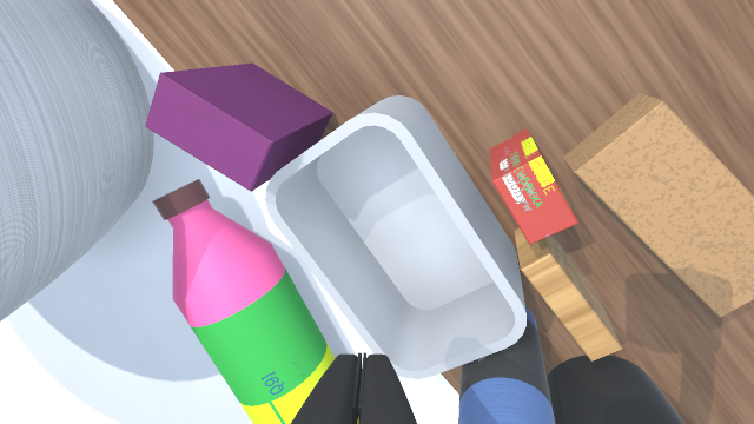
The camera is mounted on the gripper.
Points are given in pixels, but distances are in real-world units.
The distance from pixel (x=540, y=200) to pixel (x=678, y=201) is 7.3cm.
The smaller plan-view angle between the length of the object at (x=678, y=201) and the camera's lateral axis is 41 deg.
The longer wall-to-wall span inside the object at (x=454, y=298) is 12.5cm.
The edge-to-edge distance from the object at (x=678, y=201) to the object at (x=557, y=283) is 3.2cm.
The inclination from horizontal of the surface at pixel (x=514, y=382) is 89 deg.
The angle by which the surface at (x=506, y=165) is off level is 90 deg.
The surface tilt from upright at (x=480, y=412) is 23 deg.
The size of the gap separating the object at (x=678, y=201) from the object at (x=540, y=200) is 0.9cm.
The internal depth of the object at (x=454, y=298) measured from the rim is 5.8cm.
